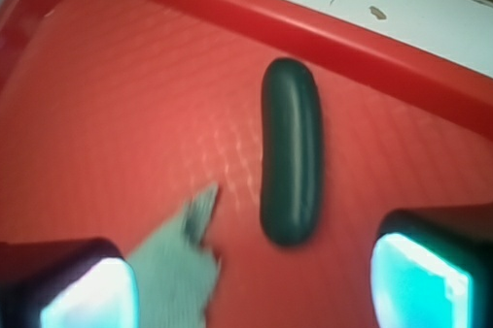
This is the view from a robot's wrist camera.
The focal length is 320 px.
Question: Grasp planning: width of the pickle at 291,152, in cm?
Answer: ~2.4 centimetres.

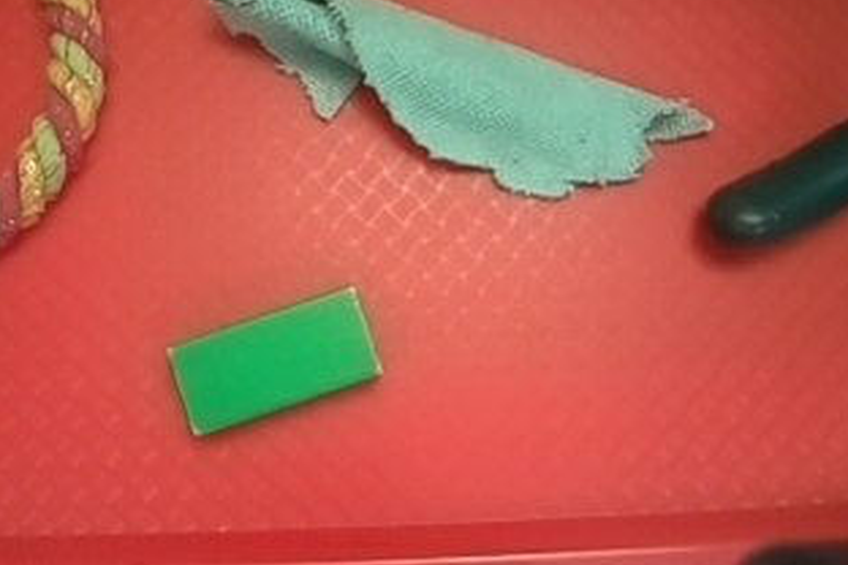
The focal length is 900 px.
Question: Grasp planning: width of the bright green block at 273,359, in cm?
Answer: ~3.0 centimetres.

